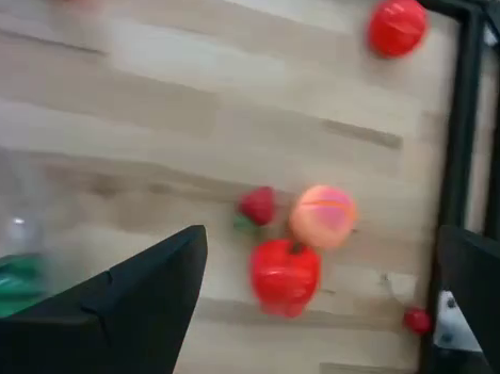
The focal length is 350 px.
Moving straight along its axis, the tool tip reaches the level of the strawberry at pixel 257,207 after 6.4 inches.
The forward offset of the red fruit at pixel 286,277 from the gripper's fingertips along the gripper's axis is 5.0 inches.
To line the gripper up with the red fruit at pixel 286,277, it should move 0.8 inches left and 4.2 inches down.
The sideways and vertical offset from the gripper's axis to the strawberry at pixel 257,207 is 1.8 inches left and 2.5 inches down.
